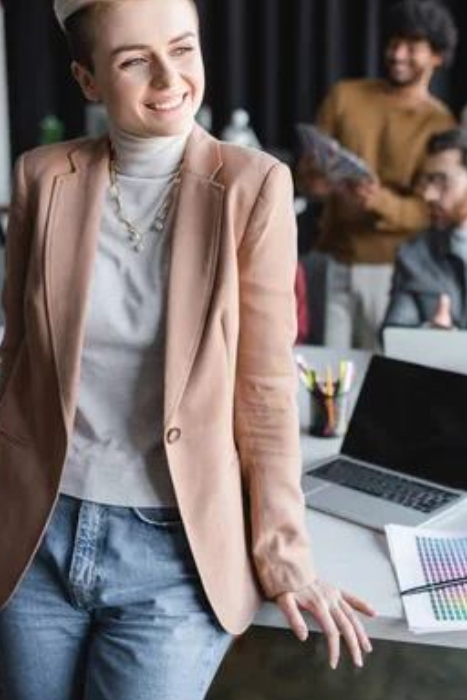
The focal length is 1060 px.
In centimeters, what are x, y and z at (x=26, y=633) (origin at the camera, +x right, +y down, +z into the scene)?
(-24, 32, 125)

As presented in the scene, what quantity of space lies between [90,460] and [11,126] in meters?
4.24

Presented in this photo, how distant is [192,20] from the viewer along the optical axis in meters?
1.19

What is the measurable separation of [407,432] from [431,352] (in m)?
0.24

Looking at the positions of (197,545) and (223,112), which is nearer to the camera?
(197,545)

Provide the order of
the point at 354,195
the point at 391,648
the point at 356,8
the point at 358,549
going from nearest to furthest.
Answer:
1. the point at 358,549
2. the point at 391,648
3. the point at 354,195
4. the point at 356,8

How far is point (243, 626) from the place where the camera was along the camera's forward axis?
1258 mm

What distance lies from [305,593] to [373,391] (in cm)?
59

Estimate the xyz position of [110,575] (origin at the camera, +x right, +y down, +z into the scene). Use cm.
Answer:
(-14, 25, 122)

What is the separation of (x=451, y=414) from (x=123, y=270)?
0.70 m

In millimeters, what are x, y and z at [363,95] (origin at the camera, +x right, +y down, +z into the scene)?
(414, -809, 3320)

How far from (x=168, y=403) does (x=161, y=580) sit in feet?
0.69

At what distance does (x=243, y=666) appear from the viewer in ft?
8.23

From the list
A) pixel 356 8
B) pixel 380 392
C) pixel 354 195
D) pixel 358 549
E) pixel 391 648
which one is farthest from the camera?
pixel 356 8

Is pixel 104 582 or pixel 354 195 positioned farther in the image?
pixel 354 195

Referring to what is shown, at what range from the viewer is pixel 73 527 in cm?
123

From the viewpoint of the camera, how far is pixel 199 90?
1.21 meters

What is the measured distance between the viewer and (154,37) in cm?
116

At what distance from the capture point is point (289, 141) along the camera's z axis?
4759 mm

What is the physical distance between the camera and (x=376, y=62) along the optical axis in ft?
14.7

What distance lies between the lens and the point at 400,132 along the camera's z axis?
10.6 ft

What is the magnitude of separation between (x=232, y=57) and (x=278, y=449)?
12.2ft

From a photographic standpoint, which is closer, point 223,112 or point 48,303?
point 48,303
